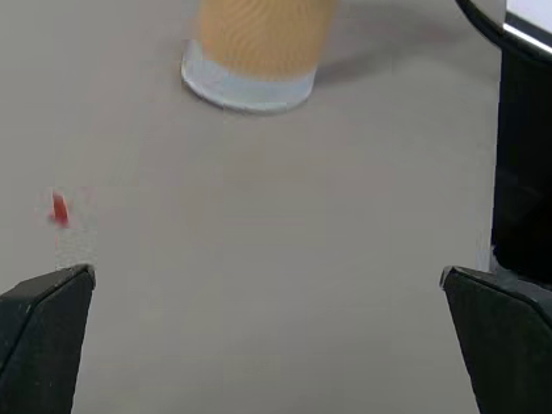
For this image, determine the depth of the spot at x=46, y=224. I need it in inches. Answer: ~7.8 inches.
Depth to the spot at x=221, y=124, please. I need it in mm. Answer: ~272 millimeters.
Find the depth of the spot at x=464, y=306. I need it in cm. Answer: ~9.7 centimeters.
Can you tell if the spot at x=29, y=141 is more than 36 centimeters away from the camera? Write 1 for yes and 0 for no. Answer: 0
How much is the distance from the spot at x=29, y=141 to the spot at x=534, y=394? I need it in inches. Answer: ~8.6 inches.
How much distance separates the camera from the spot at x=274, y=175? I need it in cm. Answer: ~25.5 centimeters.
